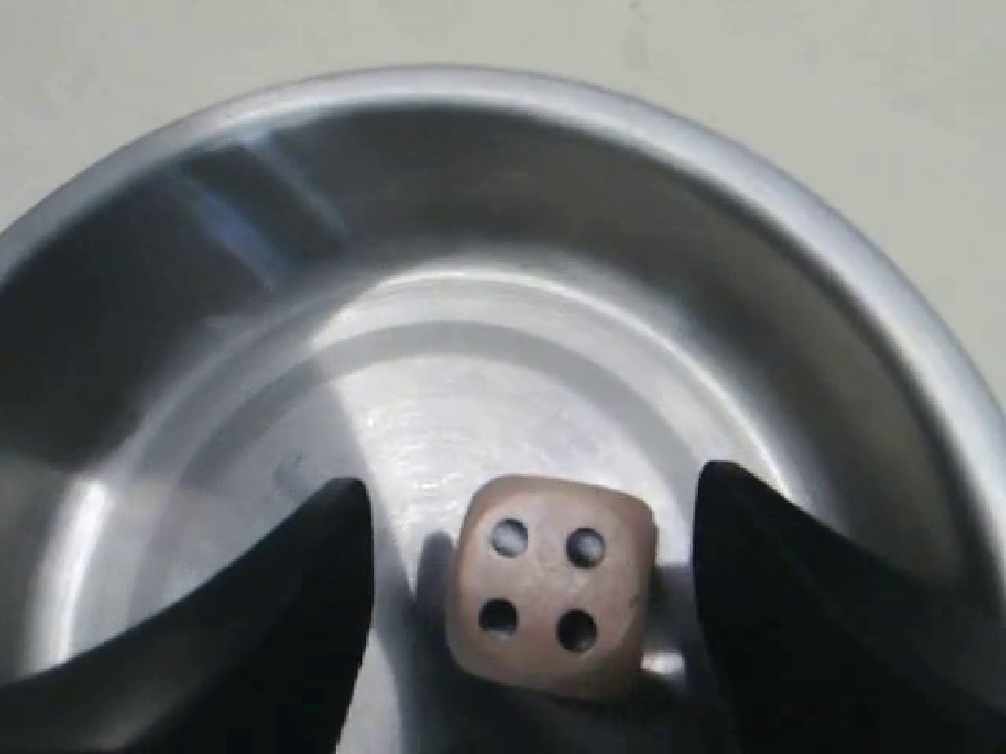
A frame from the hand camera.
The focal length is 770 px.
Query: in camera coordinates (x right, y down, z forward), what is the position of the die? use mm.
Result: (8, 31, 115)
